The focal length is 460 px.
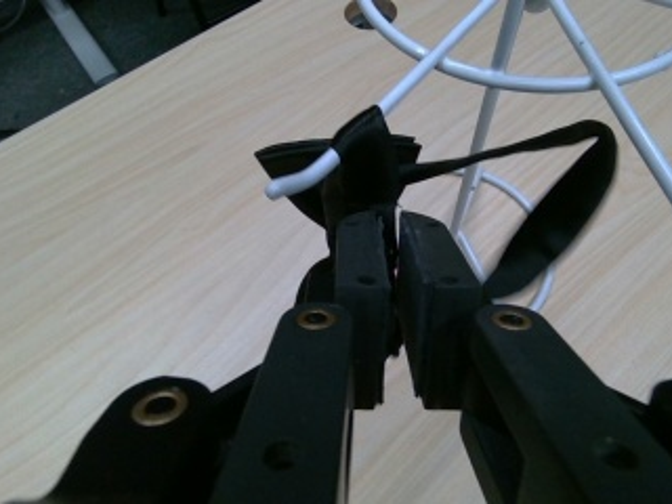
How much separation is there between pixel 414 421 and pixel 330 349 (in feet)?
0.723

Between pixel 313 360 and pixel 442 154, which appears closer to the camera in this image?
pixel 313 360

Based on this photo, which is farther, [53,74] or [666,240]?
[53,74]

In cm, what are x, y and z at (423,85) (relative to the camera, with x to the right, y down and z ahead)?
(7.4, -14.2, 38.3)

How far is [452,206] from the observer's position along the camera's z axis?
327 mm

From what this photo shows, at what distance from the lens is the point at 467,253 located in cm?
30.9

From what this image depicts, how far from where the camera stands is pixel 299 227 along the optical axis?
330 mm

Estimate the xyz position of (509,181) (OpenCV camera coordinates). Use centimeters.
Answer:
(12.9, -5.2, 33.3)

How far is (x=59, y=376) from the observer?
296 mm

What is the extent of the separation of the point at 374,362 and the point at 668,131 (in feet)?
1.252

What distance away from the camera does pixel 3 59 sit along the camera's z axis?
138.1 centimetres

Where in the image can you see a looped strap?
(568, 200)

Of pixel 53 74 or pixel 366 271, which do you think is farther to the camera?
pixel 53 74

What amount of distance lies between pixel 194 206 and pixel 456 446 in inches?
9.58

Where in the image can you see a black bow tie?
[364, 162]

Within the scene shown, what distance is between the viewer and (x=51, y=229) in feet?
1.134

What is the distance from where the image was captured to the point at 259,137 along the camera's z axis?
36.9 cm

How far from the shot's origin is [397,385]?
0.275 m
